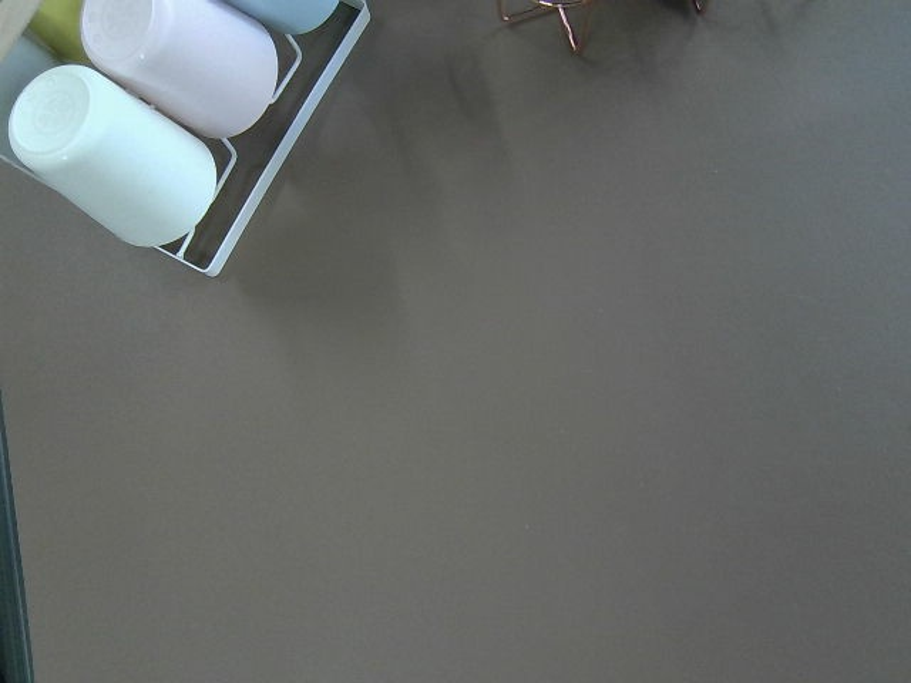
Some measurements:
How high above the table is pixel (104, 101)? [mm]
It's 157 millimeters up.

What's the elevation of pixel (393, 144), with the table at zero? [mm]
Its height is 0 millimeters.

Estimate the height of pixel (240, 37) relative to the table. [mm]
It's 115 millimeters up.

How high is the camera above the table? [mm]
It's 434 millimeters up.

